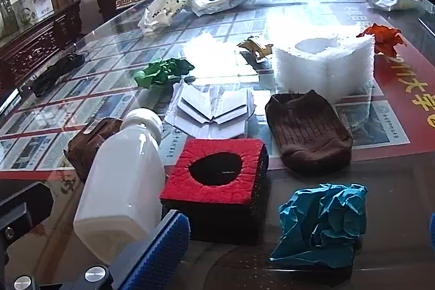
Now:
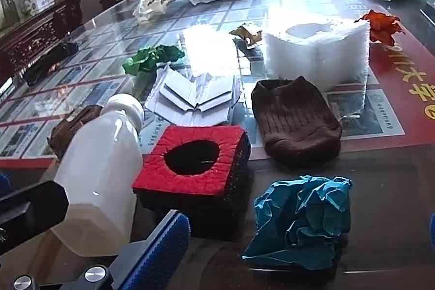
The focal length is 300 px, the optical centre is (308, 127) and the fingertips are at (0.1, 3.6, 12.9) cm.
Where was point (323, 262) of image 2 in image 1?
[344, 261]
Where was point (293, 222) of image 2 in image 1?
[316, 226]
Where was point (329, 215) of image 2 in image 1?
[348, 218]
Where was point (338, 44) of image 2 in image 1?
[346, 59]
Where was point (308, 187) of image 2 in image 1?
[329, 194]
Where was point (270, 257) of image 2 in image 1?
[296, 257]
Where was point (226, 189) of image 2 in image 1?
[252, 198]
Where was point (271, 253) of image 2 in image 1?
[297, 254]
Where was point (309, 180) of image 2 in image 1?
[329, 187]
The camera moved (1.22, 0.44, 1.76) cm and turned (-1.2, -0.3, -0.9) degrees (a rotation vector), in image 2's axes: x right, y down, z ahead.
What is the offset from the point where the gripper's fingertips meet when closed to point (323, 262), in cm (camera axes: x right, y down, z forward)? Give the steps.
In image 1: (344, 261)
Lens distortion: too large to triangulate
Depth by eye ≈ 14.5 cm
Right of the camera ≈ 0.8 cm
Down from the camera ≈ 7.1 cm
Offset = (right, down, depth) − fingertips = (0.8, 7.1, 14.5) − (0.1, 3.6, 12.9) = (0.7, 3.5, 1.6) cm
Would closing now pinch that exact spot? no
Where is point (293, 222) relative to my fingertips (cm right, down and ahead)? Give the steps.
In image 1: (316, 226)
Lens distortion: small
Without the rotation = (316, 226) rotated by (1.2, 0.3, 0.9) degrees = (316, 219)
Disparity in x = 316 − 293 = 23 px
Pixels from centre = 316 − 308 = 8 px
Depth = (focal length × move right − pixels from centre × move ahead) ÷ disparity = (300 × 1.22 − 8 × 1.76) ÷ 23 = (366 − 14.08) ÷ 23 = 351.92 ÷ 23 = 15.3 cm
Right of the camera ≈ -0.8 cm
Down from the camera ≈ 5.1 cm
Offset = (right, down, depth) − fingertips = (-0.8, 5.1, 15.3) − (0.1, 3.6, 12.9) = (-0.9, 1.5, 2.4) cm
Would closing now pinch that exact spot? no
